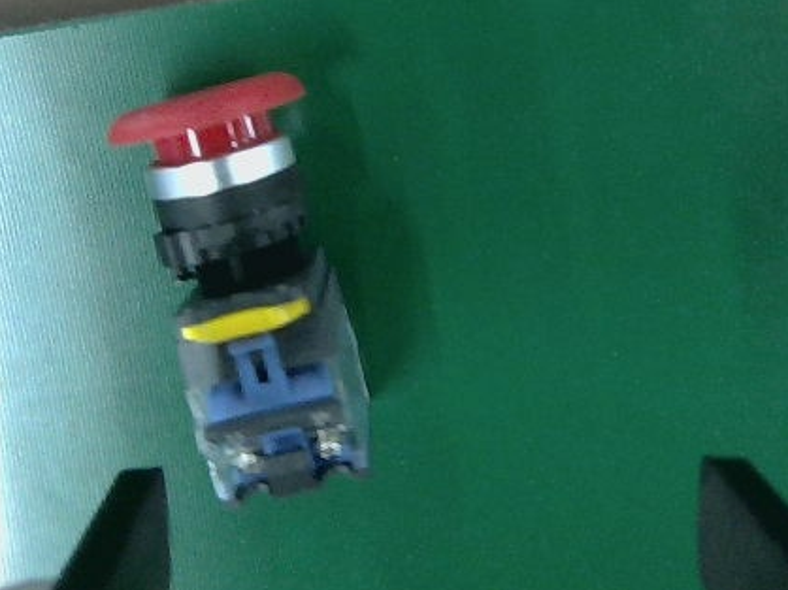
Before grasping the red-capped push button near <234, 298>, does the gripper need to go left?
yes
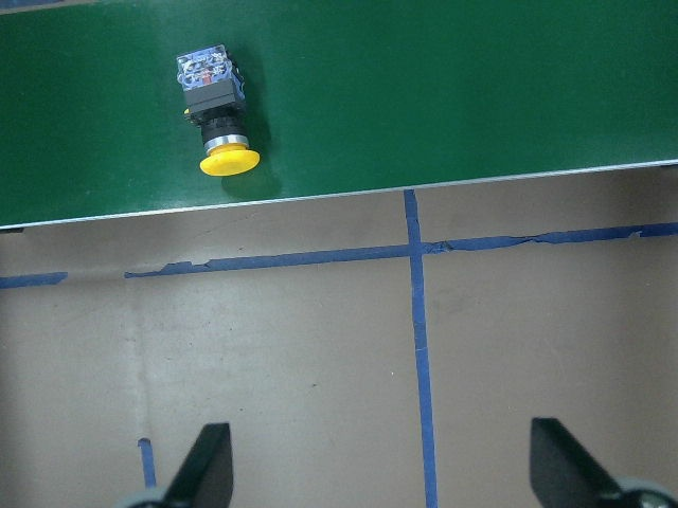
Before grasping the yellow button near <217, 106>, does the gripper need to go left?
yes
